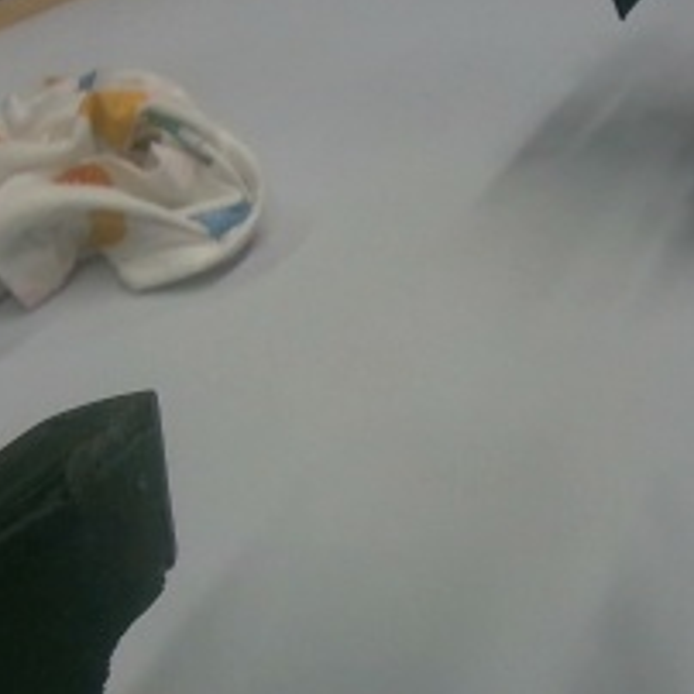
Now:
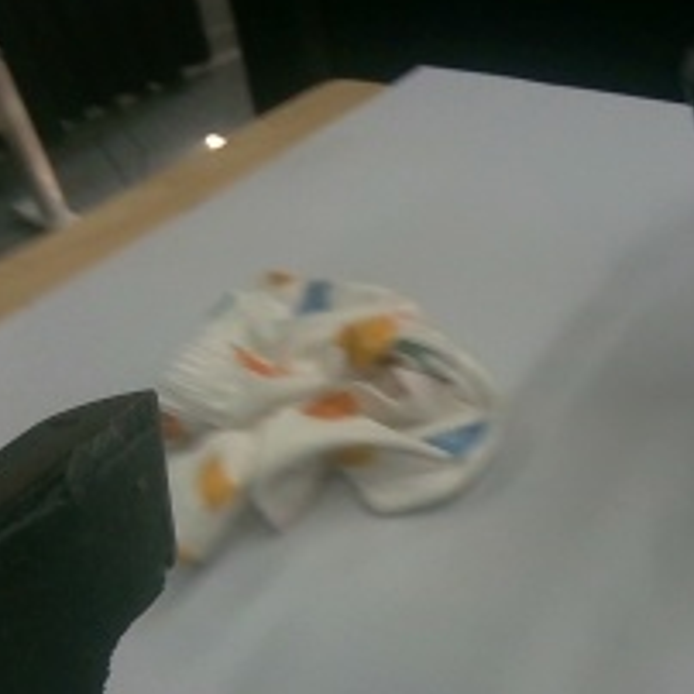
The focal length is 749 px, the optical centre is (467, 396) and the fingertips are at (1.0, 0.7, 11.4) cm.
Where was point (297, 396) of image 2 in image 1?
[36, 164]
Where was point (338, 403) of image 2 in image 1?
[85, 175]
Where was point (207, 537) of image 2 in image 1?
out of view
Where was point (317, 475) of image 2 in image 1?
[67, 252]
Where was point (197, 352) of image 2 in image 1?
out of view
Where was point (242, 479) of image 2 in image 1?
out of view
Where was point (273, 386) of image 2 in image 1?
[10, 152]
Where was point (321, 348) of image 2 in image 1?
[69, 121]
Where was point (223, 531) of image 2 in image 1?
out of view
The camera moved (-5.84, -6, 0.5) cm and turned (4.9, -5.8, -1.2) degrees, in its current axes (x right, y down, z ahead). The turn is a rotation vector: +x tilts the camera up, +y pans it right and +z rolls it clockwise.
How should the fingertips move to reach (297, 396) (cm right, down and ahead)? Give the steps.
Match in image 1: (36, 164)
Lens distortion: small
With the camera's turn undone = (36, 164) rotated by (-4.9, 5.8, 1.2) degrees = (144, 235)
Parallax in y = 235 - 396 = -161 px
Pixels from centre = 235 - 396 = -161 px
Depth = (focal length * move down - pixels from centre * move ahead) / parallax = (749 * (-6) - (-161) * 0.5) / (-161) = (-4494 - (-80.5)) / (-161) = -4413.5 / (-161) = 27.4 cm
Right of the camera = (x - centre x) * depth / focal length = (297 - 467) * 27.4 / 749 = -6.2 cm
Down from the camera = (y - centre y) * depth / focal length = (396 - 396) * 27.4 / 749 = 0.0 cm
From the fingertips = (right, down, depth) - fingertips = (-6.2, 0.0, 27.4) - (1.0, 0.7, 11.4) = (-7.2, -0.7, 16.0) cm
Between the fingers? no
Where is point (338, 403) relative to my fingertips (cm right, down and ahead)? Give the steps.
Match in image 1: (85, 175)
Lens distortion: small
With the camera's turn undone = (85, 175) rotated by (-4.9, 5.8, 1.2) degrees = (187, 244)
Parallax in y = 244 - 403 = -159 px
Pixels from centre = 244 - 396 = -152 px
Depth = (focal length * move down - pixels from centre * move ahead) / parallax = (749 * (-6) - (-152) * 0.5) / (-159) = (-4494 - (-76)) / (-159) = -4418 / (-159) = 27.8 cm
Right of the camera = (x - centre x) * depth / focal length = (338 - 467) * 27.8 / 749 = -4.8 cm
Down from the camera = (y - centre y) * depth / focal length = (403 - 396) * 27.8 / 749 = 0.3 cm
From the fingertips = (right, down, depth) - fingertips = (-4.8, 0.3, 27.8) - (1.0, 0.7, 11.4) = (-5.8, -0.4, 16.4) cm
Between the fingers? no
